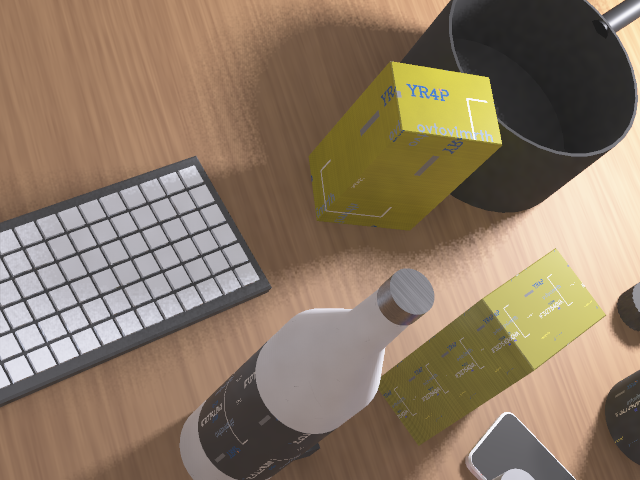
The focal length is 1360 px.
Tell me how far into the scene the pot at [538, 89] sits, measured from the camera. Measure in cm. Depth: 136 centimetres.
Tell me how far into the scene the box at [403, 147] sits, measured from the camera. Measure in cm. Depth: 108 centimetres.
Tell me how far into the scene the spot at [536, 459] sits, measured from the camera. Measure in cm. Depth: 116 centimetres.
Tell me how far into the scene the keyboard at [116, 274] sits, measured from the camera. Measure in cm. Depth: 105 centimetres.
